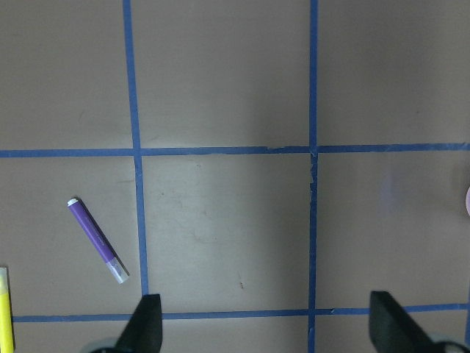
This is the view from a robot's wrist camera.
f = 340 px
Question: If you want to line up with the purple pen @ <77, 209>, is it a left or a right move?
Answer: Left, judging by the image.

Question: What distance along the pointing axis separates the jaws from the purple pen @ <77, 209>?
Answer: Close to 29.9 centimetres.

